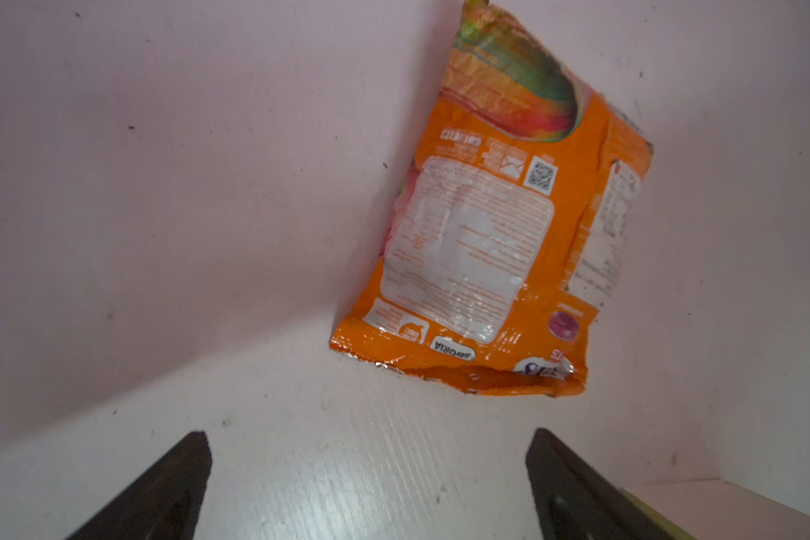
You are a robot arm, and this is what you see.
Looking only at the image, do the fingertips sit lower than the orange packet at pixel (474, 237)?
yes
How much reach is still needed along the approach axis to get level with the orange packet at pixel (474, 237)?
6.1 centimeters
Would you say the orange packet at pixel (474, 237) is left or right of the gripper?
right
